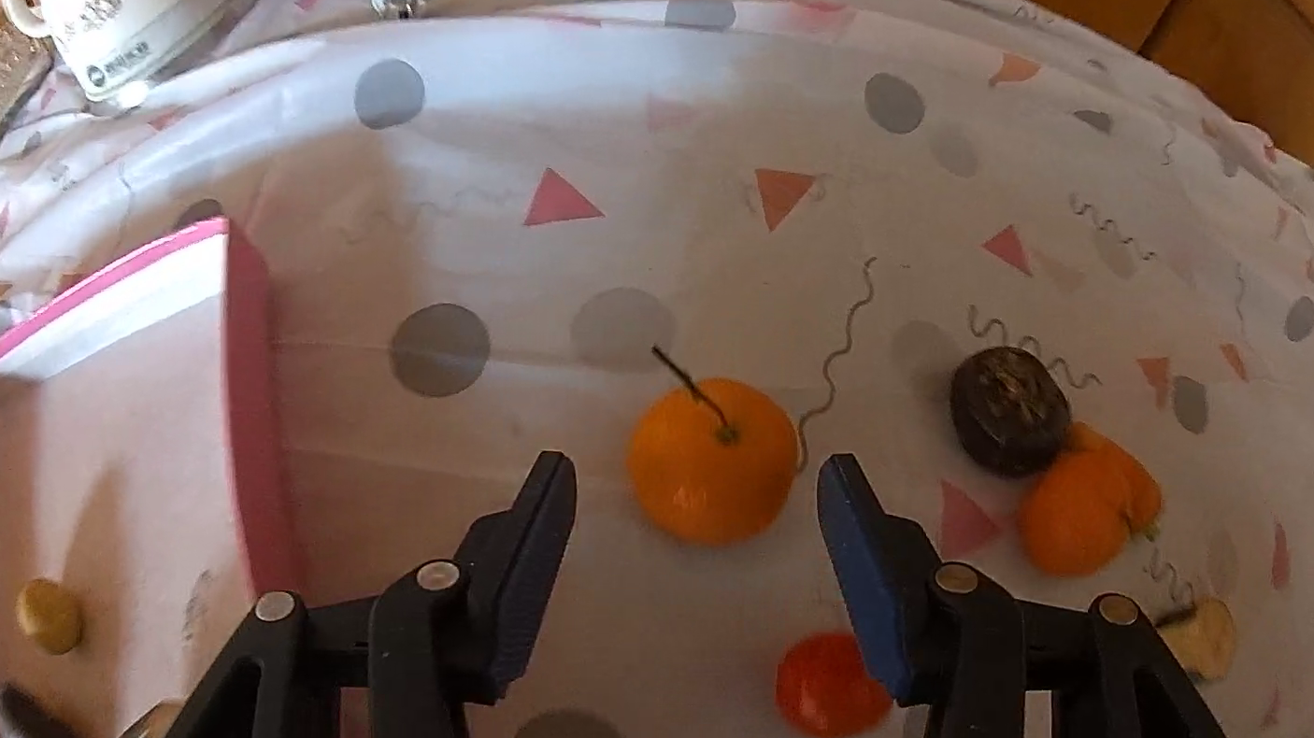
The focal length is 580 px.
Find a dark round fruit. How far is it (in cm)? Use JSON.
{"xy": [1010, 406], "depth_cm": 15.5}
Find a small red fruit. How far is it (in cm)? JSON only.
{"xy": [826, 682], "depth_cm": 10.8}
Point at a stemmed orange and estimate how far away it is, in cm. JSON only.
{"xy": [711, 458], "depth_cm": 12.2}
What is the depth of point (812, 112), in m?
0.233
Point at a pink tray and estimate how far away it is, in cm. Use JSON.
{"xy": [253, 374], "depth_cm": 12.6}
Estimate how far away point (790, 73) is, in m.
0.234
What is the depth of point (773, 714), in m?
0.118
